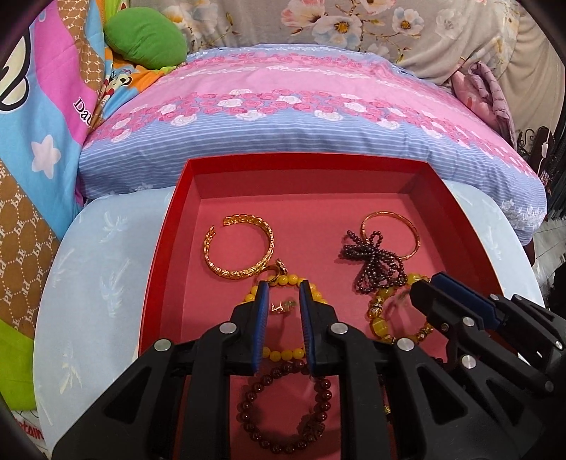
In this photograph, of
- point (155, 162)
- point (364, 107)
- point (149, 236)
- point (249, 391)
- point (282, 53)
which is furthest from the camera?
point (282, 53)

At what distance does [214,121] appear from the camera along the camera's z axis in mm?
238

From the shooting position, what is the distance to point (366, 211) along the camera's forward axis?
7.89 inches

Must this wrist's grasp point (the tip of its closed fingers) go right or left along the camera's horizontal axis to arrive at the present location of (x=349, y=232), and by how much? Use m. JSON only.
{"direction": "right", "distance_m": 0.056}

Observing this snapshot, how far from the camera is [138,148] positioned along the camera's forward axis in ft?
0.72

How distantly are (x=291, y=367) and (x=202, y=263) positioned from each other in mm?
101

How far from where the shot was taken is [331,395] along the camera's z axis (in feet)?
0.35

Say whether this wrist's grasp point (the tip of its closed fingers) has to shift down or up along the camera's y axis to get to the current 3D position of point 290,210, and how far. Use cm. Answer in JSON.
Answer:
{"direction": "up", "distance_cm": 5.3}

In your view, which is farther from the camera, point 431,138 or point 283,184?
point 431,138

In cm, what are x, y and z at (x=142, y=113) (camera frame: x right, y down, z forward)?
(-23.8, -19.6, 27.1)

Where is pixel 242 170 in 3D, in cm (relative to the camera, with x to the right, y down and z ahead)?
(-3.5, -5.2, 18.4)

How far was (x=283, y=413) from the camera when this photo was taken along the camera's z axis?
99 millimetres

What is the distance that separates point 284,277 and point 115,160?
27.2cm

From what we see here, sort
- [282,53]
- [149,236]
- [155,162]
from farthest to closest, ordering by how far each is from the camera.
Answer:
1. [282,53]
2. [155,162]
3. [149,236]

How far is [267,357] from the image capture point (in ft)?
0.40

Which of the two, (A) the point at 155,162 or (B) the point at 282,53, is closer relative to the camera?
(A) the point at 155,162

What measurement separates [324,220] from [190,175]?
0.12m

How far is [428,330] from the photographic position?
4.96 inches

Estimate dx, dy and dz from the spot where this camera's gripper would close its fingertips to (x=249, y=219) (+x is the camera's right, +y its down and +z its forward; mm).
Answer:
(-29, -44, 54)

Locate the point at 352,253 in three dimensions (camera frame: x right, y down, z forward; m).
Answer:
(0.055, 0.018, 0.165)

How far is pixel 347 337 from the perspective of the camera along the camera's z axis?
7.1 cm

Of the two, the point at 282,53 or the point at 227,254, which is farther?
the point at 282,53

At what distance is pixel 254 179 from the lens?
7.56 inches

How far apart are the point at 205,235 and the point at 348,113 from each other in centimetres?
25.5

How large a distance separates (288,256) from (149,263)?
0.392 feet

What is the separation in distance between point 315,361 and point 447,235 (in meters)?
0.18

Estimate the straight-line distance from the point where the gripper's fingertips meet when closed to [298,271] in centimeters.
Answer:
3.4
